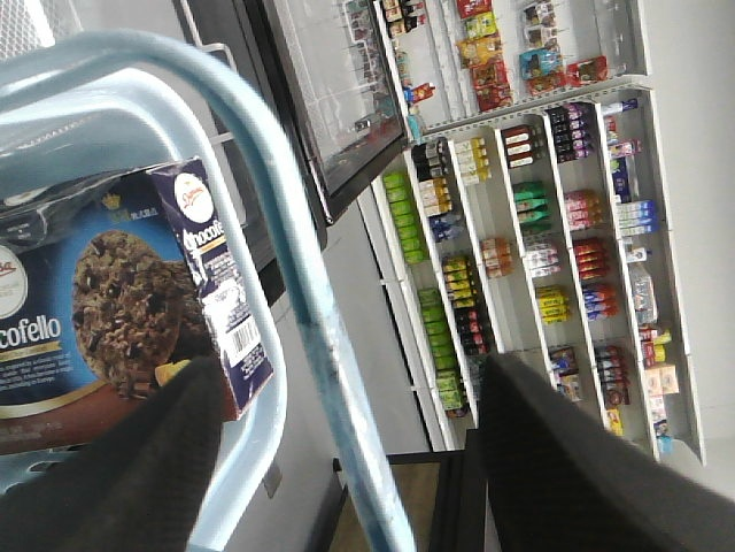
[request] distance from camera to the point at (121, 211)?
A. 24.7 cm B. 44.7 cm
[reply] A
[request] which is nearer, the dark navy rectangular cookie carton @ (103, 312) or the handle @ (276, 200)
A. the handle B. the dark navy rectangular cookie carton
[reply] A
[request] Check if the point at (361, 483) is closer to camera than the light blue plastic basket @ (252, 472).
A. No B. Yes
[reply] B
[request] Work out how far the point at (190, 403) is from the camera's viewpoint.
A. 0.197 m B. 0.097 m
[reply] B
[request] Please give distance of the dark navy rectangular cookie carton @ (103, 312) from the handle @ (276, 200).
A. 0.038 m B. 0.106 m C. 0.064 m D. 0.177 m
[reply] D
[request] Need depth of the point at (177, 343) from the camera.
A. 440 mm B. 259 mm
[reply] B
